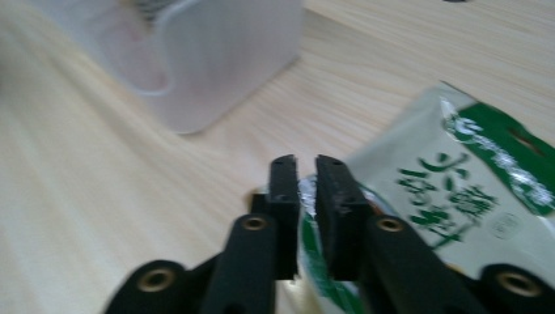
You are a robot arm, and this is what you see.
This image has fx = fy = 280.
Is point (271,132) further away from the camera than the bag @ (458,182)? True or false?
True

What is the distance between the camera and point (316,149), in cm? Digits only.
19.2

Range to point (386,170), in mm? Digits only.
174

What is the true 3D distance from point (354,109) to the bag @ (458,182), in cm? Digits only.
8.3

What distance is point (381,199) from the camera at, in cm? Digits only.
16.5

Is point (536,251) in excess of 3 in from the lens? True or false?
True

